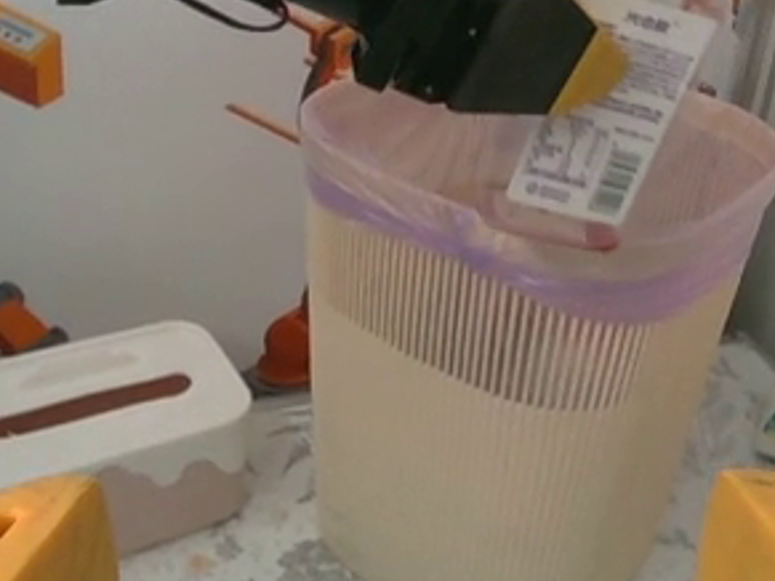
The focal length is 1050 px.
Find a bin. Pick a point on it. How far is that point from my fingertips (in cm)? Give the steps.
Where the fingertips would meet: pixel (408, 527), depth ≈ 9.4 cm
Bin: pixel (533, 387), depth ≈ 52.5 cm
Forward = object depth - fingertip depth = 52.5 - 9.4 = 43.1 cm
Right of the fingertips ≈ 6.5 cm
Down from the fingertips ≈ 8.8 cm
Distance = sqrt(forward^2 + right^2 + down^2) = sqrt(43.1^2 + 6.5^2 + 8.8^2) = 44.5 cm
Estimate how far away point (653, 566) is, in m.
0.70
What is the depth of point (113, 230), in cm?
80.0
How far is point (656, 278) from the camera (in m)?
0.50
